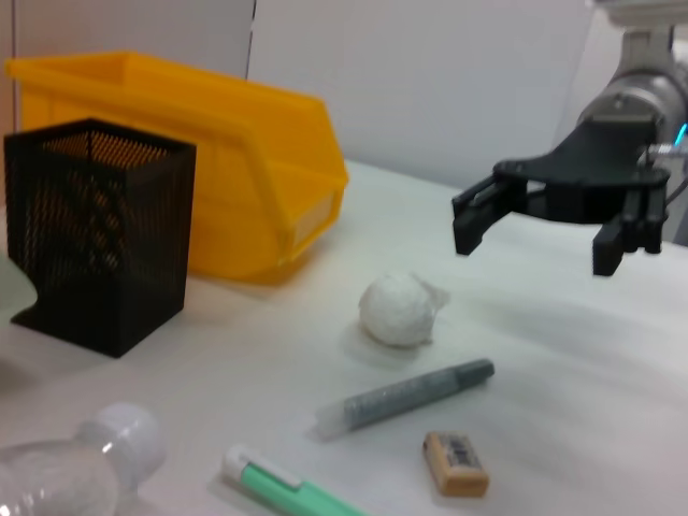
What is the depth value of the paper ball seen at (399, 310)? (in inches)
About 16.0 in from the camera.
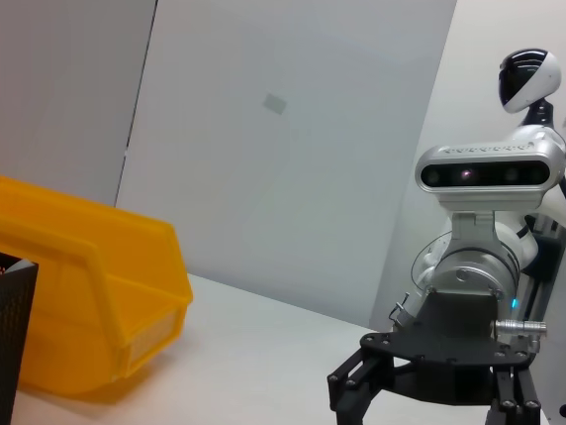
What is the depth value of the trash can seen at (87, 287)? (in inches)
About 16.5 in from the camera.
